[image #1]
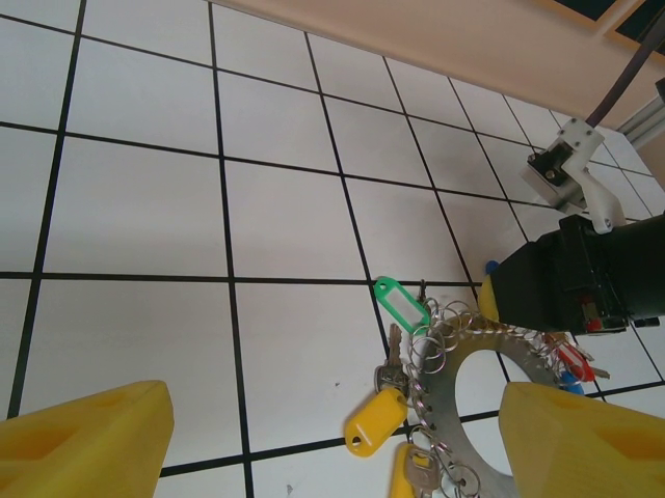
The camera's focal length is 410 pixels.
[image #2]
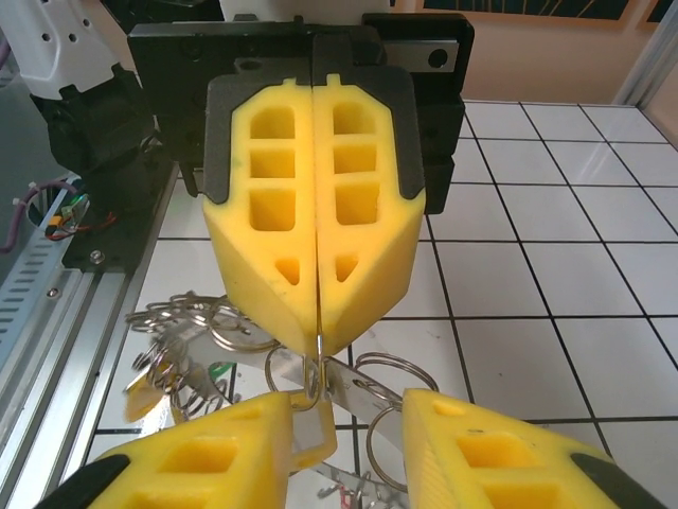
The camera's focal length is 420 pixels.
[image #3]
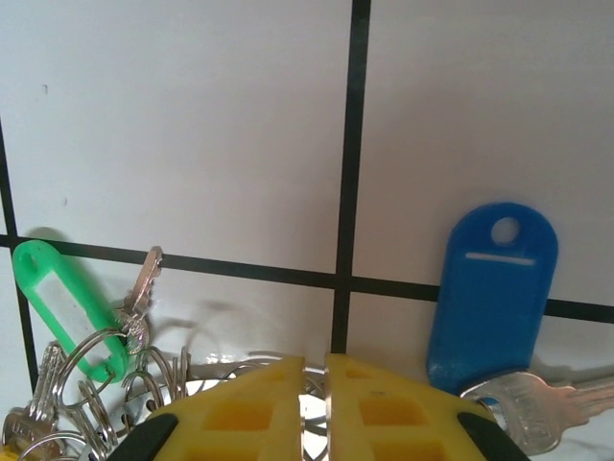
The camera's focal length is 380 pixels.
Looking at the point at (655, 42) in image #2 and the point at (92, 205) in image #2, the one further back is the point at (655, 42) in image #2.
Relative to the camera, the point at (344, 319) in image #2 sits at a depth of 8.6 cm.
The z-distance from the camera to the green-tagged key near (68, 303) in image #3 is 11.2 cm.
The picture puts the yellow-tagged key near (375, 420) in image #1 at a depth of 23.9 cm.
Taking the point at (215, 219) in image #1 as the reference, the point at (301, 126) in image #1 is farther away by 8.5 cm.
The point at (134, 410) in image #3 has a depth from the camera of 11.7 cm.
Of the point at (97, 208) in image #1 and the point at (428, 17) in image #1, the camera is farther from the point at (428, 17) in image #1.
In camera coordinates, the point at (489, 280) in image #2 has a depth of 43.2 cm.
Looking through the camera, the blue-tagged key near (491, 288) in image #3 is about 8.1 cm away.
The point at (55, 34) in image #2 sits 31.4 cm from the camera.
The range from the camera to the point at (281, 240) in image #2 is 8.9 cm.
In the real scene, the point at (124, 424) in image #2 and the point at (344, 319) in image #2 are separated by 30.9 cm, point to point.
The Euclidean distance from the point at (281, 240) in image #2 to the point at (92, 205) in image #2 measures 42.7 cm.
